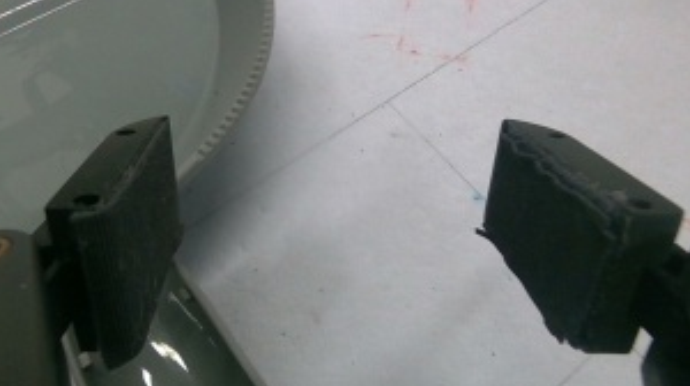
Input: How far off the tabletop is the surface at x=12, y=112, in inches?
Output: It's 0.0 inches up.
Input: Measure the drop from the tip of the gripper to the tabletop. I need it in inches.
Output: The tips are 1.5 inches up.
